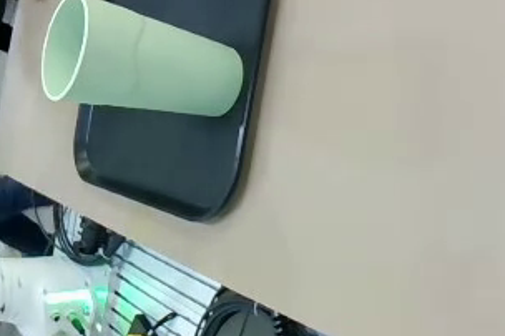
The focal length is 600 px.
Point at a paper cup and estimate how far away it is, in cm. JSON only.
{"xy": [107, 54], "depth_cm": 43.0}
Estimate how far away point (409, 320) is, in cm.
38.0
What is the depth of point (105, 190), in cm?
69.0
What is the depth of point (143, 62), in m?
0.455
